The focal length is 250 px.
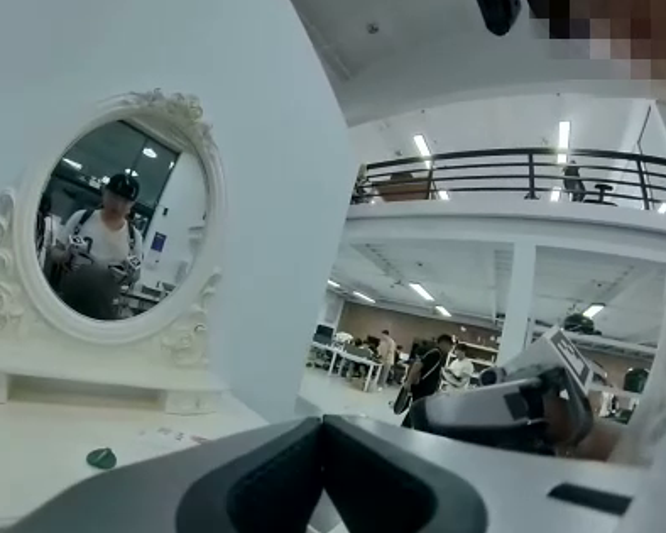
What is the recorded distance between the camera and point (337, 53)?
13.474ft

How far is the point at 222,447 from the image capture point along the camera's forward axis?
0.069m

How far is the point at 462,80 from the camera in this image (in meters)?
3.351

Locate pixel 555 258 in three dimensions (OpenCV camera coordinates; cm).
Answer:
(248.0, -14.2, 238.7)

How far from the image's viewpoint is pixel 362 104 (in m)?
4.291

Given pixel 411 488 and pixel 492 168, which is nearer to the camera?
pixel 411 488

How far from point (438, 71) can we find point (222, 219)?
15.195 feet

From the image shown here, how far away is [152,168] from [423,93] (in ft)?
14.555

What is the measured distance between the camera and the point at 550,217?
7.199 ft

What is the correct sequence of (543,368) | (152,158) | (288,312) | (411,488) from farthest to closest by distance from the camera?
(288,312)
(152,158)
(543,368)
(411,488)

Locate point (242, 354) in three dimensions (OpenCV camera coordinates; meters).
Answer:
(-0.331, 0.321, 0.867)

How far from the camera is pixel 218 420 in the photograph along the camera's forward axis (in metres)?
0.602

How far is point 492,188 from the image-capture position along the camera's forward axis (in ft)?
9.324

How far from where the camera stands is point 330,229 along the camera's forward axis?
1257mm

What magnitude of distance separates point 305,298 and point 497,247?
2.530 metres

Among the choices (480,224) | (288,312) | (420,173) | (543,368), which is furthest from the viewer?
(420,173)

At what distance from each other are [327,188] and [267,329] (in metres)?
0.700

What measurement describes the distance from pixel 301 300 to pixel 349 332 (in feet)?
14.619

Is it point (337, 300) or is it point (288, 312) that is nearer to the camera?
point (288, 312)

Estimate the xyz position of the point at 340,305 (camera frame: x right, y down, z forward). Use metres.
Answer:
(0.158, 0.795, 5.183)

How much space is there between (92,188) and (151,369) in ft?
1.658

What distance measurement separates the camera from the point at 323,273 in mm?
1248
